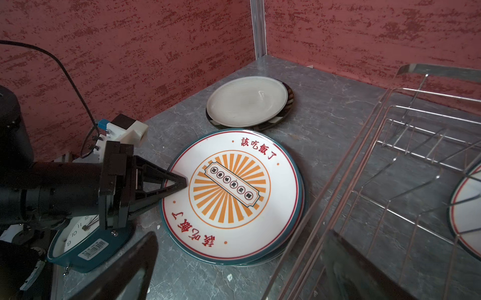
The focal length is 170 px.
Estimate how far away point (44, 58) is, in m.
0.38
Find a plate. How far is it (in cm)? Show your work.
Location: (246, 102)
Endpoints: (207, 111), (287, 91)
Size in the image = √((287 - 207)² + (111 - 91)²) = 82 px
True size ≈ 20.3 cm
Depth = focal length × true size / size in the image = 170 × 20.3 / 82 = 42.1 cm
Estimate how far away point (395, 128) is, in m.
0.32
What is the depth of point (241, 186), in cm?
26.9
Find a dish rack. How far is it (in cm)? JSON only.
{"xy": [383, 199], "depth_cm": 24.5}
